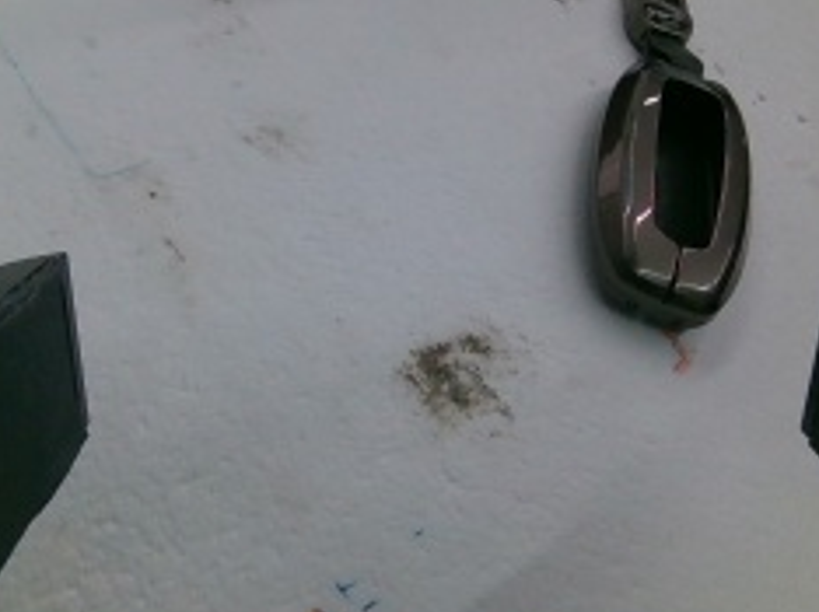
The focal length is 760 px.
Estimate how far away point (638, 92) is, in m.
0.207
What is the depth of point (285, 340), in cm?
15.4
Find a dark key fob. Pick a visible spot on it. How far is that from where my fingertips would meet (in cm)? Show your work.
Where the fingertips would meet: pixel (432, 295), depth: about 11.4 cm
Dark key fob: pixel (673, 138), depth: about 20.2 cm
Forward = object depth - fingertip depth = 20.2 - 11.4 = 8.8 cm
Right of the fingertips: about 7.2 cm
Down from the fingertips: about -3.6 cm
Distance = sqrt(forward^2 + right^2 + down^2) = sqrt(8.8^2 + 7.2^2 + (-3.6)^2) = 11.9 cm
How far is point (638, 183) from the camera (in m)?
0.186
